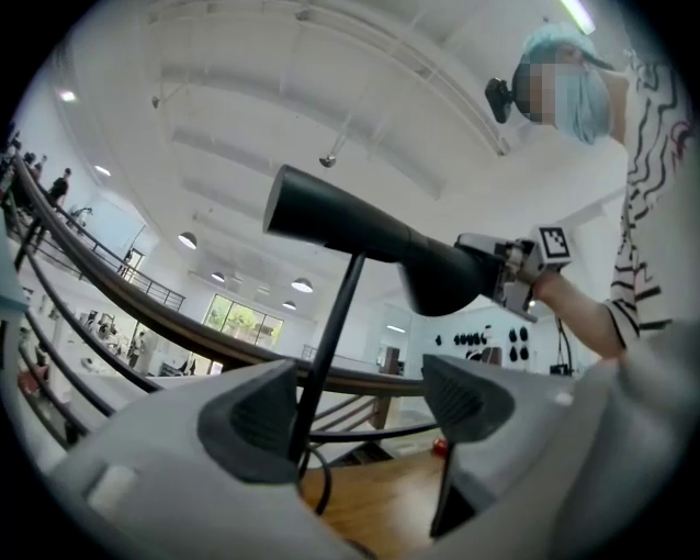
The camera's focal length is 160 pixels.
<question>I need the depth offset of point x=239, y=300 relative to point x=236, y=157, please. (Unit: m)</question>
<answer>It's 3.15 m farther away.</answer>
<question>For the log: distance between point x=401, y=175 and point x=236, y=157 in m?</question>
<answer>It's about 3.20 m.</answer>
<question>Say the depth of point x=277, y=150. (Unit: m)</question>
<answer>Maybe 2.40 m.</answer>
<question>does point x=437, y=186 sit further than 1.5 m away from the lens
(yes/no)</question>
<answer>Yes.</answer>
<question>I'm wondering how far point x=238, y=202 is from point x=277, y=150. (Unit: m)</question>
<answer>It comes to 1.99 m.</answer>
